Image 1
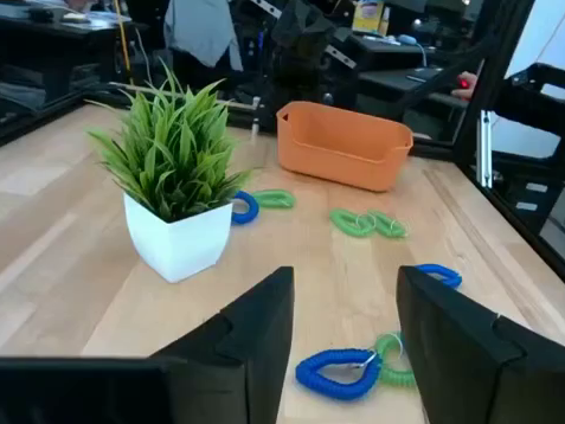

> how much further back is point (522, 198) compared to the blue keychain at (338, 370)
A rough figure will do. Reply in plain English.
Close to 0.50 meters.
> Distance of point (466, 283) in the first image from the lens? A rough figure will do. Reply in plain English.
Roughly 0.40 meters.
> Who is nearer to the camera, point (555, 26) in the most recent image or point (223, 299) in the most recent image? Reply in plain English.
Point (223, 299) in the most recent image.
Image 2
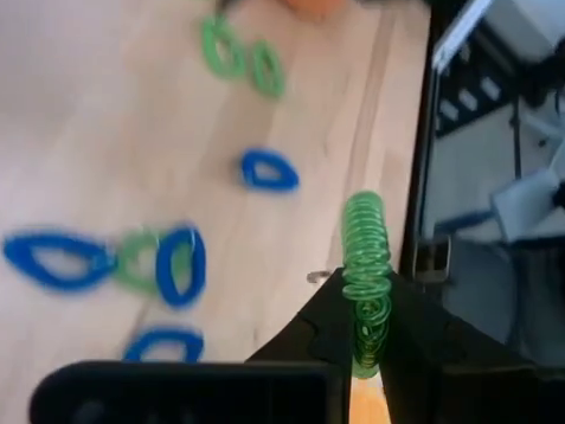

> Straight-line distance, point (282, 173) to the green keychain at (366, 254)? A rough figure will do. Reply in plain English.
I'd say 0.27 meters.
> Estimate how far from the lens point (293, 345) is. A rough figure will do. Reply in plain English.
Somewhere near 0.06 meters.
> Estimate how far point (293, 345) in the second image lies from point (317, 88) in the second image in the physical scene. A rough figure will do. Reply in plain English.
It's about 0.38 meters.
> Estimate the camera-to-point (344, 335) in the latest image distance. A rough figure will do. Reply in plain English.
Point (344, 335) in the latest image sits about 0.07 meters away.
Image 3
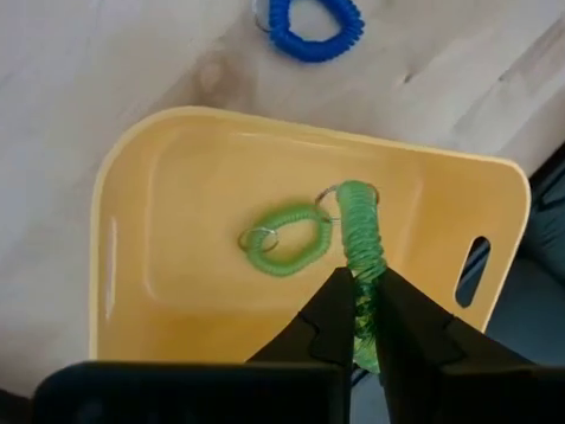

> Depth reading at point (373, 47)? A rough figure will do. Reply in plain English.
That's 0.22 meters.
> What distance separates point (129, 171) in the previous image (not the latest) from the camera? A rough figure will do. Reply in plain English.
Its depth is about 0.29 meters.
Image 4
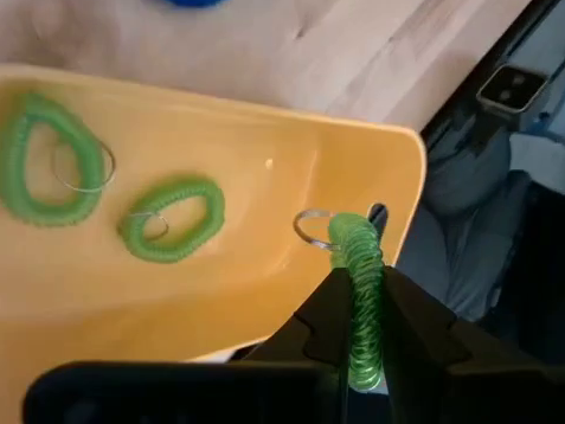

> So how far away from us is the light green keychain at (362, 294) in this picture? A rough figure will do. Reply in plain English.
Close to 0.09 meters.
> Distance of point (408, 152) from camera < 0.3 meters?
Yes
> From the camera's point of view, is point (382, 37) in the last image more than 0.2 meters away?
Yes
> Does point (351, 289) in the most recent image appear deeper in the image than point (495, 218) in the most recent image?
No
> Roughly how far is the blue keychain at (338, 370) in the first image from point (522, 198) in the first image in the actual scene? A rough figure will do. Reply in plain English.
~0.70 meters
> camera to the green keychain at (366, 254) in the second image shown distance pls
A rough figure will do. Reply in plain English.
Maybe 0.09 meters.
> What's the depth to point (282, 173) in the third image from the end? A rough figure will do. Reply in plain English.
The camera is 0.36 meters from point (282, 173) in the third image from the end.
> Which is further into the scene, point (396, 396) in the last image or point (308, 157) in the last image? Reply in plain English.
Point (308, 157) in the last image is further.
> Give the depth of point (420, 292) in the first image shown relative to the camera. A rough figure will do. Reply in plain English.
Point (420, 292) in the first image shown sits about 0.09 meters away.
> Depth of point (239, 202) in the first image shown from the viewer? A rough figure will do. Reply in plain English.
Looks like 0.48 meters.
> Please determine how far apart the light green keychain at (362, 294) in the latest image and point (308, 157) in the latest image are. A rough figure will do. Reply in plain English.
Approximately 0.17 meters.
